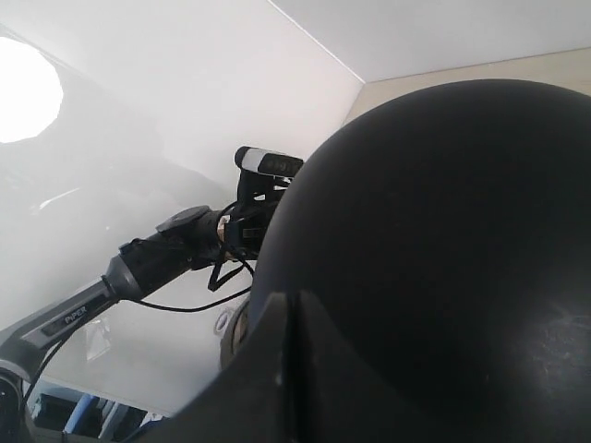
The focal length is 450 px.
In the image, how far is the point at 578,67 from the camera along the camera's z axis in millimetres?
670

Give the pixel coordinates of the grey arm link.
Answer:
[70,318]

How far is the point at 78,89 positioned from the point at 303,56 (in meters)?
0.503

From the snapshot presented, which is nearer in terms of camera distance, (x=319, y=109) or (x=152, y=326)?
(x=152, y=326)

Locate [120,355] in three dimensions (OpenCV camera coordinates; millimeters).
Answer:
(-298, 264, 789)

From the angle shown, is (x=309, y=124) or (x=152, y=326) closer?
(x=152, y=326)

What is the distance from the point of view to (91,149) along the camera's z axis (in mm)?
736

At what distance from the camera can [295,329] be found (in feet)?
0.320

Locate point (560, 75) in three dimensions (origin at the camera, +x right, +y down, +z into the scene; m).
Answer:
(0.399, -0.191, 0.690)

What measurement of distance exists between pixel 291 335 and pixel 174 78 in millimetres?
797

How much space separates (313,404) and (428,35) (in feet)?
2.868

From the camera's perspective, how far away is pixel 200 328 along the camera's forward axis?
0.885 metres

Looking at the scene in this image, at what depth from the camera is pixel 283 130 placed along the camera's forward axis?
3.287 feet

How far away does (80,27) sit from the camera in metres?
0.717

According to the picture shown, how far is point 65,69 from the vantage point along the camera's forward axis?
2.313 feet

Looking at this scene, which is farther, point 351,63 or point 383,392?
point 351,63

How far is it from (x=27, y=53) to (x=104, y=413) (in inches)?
23.40

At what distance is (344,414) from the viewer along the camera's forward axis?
0.215ft
